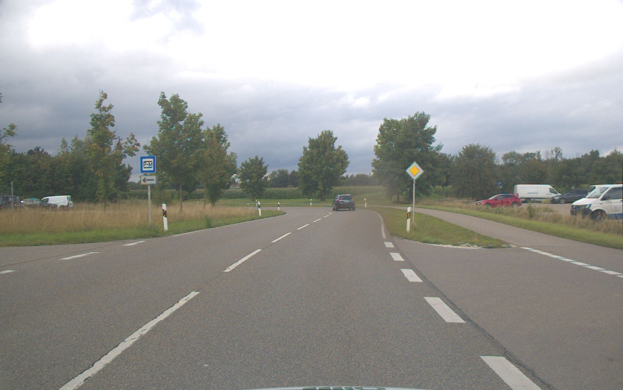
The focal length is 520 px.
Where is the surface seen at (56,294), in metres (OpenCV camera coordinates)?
(-3.65, 1.37, 7.35)

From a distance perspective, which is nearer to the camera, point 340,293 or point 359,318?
point 359,318

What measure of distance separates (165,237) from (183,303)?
10.4 m

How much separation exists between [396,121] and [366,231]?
166 ft

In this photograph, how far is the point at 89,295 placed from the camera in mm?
7423

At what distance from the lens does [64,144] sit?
7654cm

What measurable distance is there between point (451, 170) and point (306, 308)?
74331mm

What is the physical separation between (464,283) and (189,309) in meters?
4.89

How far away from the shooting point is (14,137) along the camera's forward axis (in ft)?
70.6

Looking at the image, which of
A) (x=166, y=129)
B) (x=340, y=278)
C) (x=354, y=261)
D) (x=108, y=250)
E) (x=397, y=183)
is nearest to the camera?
(x=340, y=278)

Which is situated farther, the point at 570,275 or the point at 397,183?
the point at 397,183

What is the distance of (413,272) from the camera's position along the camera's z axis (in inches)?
409

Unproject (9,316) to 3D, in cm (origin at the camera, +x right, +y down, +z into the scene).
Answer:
(-361, 139, 617)

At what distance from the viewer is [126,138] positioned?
87.7ft

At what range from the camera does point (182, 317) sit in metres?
6.28

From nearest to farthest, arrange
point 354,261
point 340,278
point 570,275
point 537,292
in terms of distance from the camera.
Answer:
point 537,292
point 340,278
point 570,275
point 354,261

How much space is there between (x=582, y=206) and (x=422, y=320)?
2408 centimetres

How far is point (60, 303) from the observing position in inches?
267

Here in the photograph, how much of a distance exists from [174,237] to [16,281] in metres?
8.36

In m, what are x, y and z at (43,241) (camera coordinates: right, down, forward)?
(-8.14, 1.40, 15.60)

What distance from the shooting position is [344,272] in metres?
10.1

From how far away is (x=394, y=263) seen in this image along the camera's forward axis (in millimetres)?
11383

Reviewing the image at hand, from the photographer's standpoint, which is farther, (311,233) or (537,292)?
(311,233)
